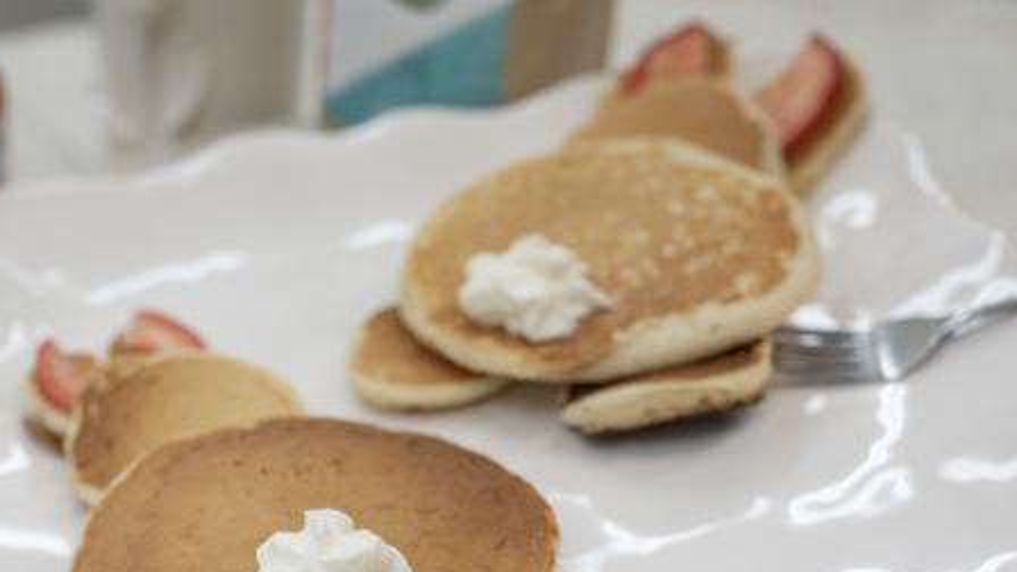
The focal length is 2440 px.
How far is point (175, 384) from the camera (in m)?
0.616
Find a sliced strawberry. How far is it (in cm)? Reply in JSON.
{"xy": [804, 91], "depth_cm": 70.8}
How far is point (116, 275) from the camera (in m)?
0.709
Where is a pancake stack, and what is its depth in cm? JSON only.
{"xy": [200, 554], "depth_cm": 53.1}
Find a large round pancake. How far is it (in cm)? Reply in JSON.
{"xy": [262, 491], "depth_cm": 55.0}
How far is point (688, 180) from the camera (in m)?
0.651
